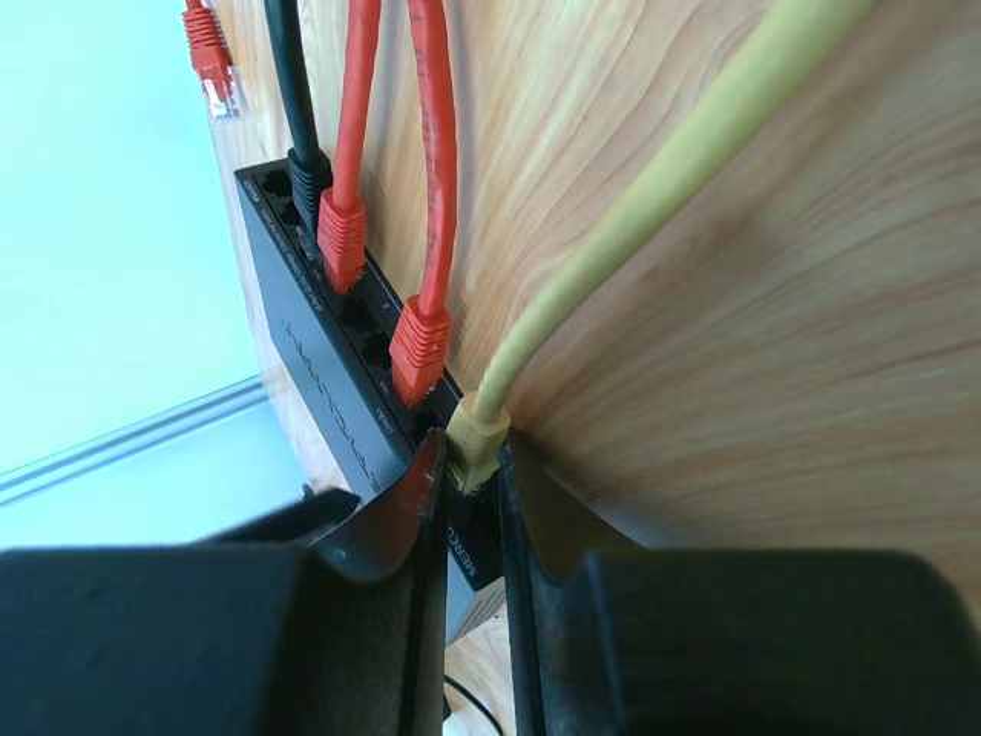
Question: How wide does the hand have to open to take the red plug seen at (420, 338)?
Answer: 1.4 cm.

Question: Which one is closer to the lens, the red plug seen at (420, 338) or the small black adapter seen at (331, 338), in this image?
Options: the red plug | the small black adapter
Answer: the red plug

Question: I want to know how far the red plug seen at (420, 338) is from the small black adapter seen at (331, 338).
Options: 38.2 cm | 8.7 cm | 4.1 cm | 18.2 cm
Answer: 4.1 cm

